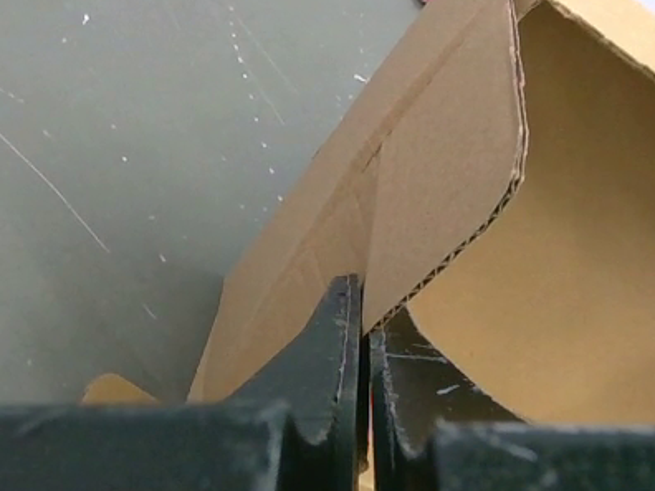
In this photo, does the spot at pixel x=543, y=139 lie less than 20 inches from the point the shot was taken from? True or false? true
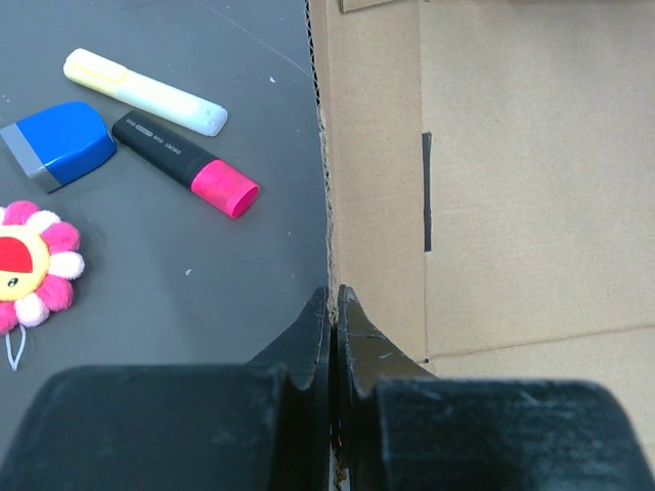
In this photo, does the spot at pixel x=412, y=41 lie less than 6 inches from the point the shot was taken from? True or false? false
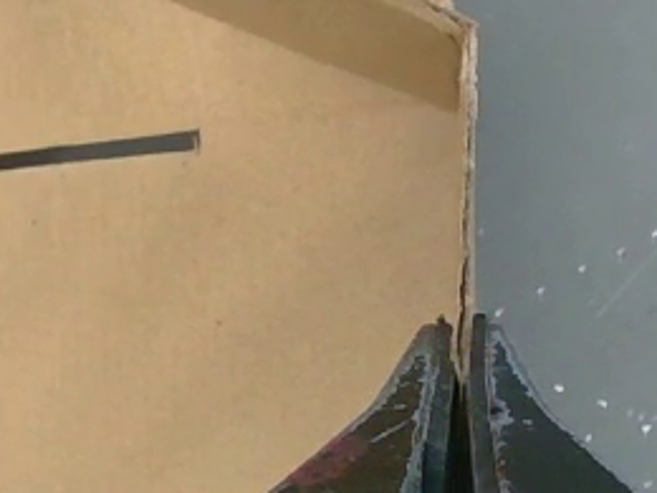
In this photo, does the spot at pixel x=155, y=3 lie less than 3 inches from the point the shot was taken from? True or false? false
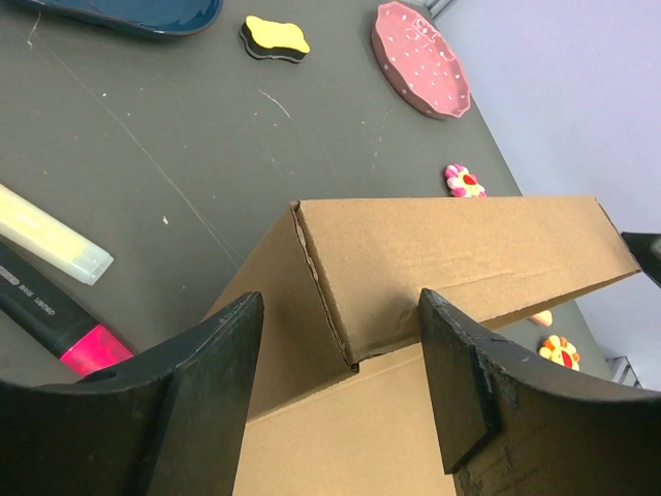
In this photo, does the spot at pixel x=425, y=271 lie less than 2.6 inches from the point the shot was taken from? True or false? false
